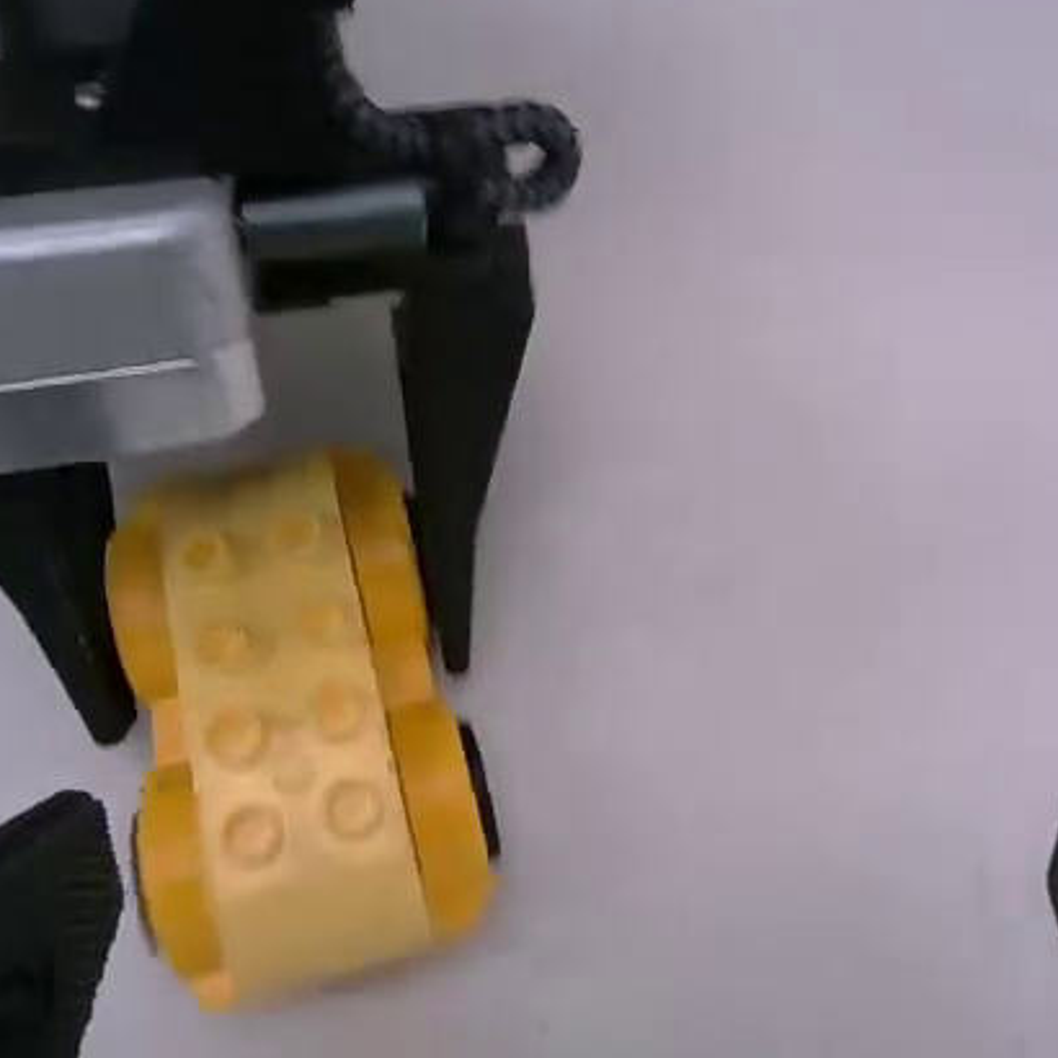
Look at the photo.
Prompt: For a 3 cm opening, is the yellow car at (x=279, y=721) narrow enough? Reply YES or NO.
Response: NO

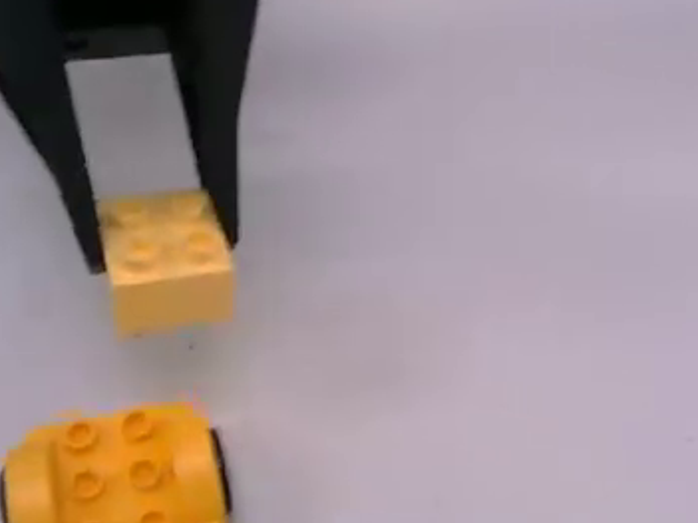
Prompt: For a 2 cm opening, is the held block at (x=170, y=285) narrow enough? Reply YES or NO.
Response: NO

